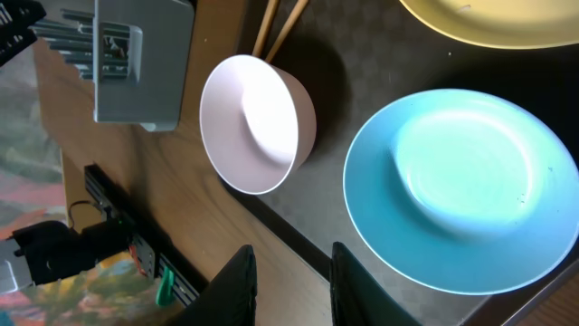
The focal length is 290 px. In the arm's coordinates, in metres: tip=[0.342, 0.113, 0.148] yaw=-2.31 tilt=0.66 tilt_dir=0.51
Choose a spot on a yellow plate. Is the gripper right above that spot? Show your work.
Yellow plate: at (503, 23)
Where the gripper would land: (413, 170)
Offset right in the image ≈ 0.041 m
Offset up in the image ≈ 0.094 m
Image right, in the arm's axes = (cos(yaw), sin(yaw)) = (cos(-2.31), sin(-2.31)) = (-0.674, -0.739)
Image up, in the arm's axes = (-sin(yaw), cos(yaw)) = (0.739, -0.674)
Move = offset right · image right + offset up · image up = 0.041 · (-0.674, -0.739) + 0.094 · (0.739, -0.674) = (0.042, -0.094) m
New position = tip + move = (0.342, 0.113) + (0.042, -0.094) = (0.384, 0.019) m
Distance to move = √(0.042² + (-0.094)²) = 0.103 m
Lined up (within 0.02 m)? 0.103 ≥ 0.02, so no
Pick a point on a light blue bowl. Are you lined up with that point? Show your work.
Light blue bowl: at (422, 235)
Where the gripper would land: (413, 170)
Offset right in the image ≈ 0.014 m
Offset up in the image ≈ -0.045 m
Image right, in the arm's axes = (cos(yaw), sin(yaw)) = (cos(-2.31), sin(-2.31)) = (-0.674, -0.739)
Image up, in the arm's axes = (-sin(yaw), cos(yaw)) = (0.739, -0.674)
Move = offset right · image right + offset up · image up = 0.014 · (-0.674, -0.739) + (-0.045) · (0.739, -0.674) = (-0.043, 0.020) m
New position = tip + move = (0.342, 0.113) + (-0.043, 0.020) = (0.299, 0.133) m
Distance to move = √((-0.043)² + 0.020²) = 0.047 m
Lined up (within 0.02 m)? 0.047 ≥ 0.02, so no
